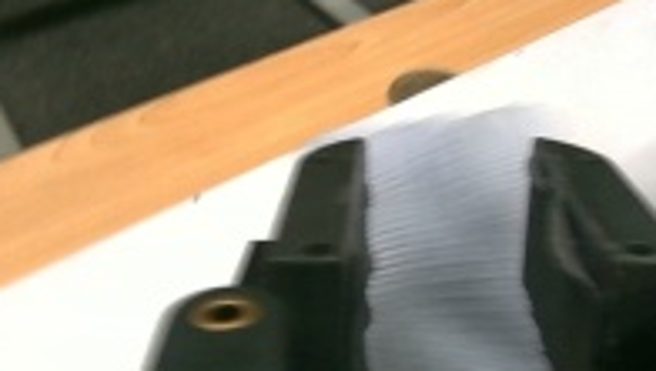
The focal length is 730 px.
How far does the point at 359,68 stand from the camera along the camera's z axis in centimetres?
43.0

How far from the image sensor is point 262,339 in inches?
2.75

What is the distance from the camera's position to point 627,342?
0.251 feet

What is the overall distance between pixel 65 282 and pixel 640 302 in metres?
0.261

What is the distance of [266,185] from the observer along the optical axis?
33.2cm

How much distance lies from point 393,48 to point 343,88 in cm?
5.1

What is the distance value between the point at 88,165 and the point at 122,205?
0.036 metres

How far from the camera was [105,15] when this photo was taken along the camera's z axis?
1.737 m

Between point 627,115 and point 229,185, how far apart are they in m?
0.204

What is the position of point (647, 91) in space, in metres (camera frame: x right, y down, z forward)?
(0.172, -0.050, 0.378)

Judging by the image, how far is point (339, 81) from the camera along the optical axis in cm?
42.1

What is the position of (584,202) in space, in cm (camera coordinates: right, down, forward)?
(3.3, 0.2, 9.1)

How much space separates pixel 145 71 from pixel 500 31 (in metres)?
1.220

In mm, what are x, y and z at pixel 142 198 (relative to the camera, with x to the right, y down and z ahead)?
(-87, 7, 356)

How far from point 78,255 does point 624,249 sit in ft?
0.872

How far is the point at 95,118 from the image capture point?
146.0cm

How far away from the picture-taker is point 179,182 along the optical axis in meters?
0.364

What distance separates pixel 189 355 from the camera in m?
0.068
